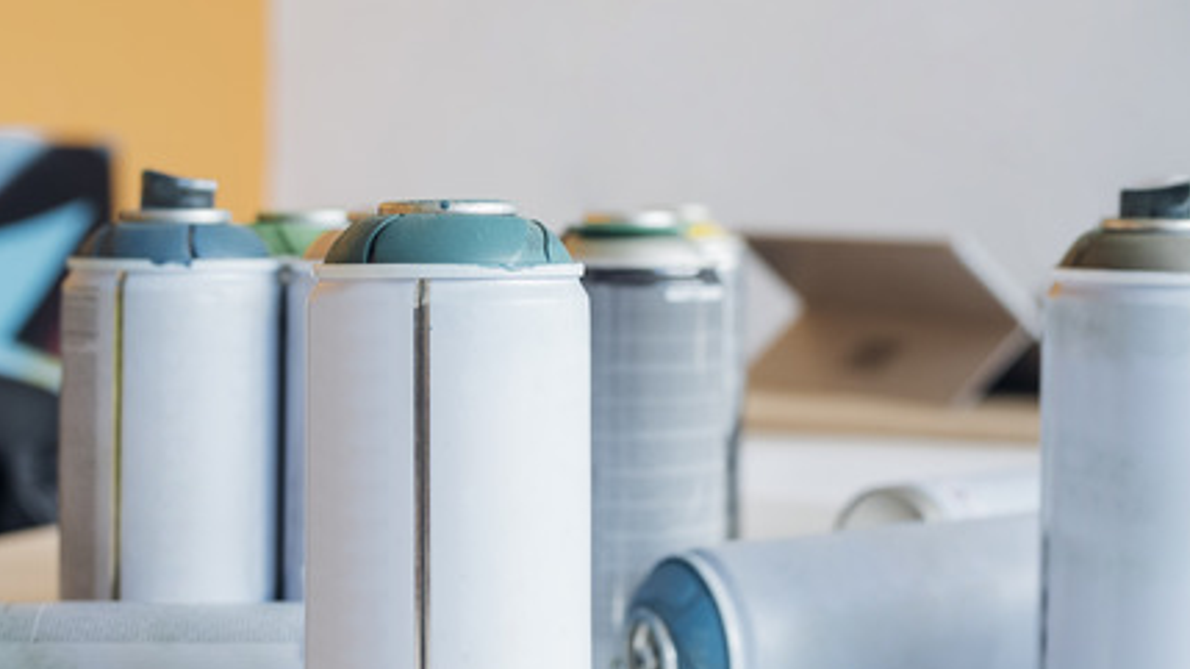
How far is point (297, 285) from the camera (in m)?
0.867
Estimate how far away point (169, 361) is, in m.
0.839
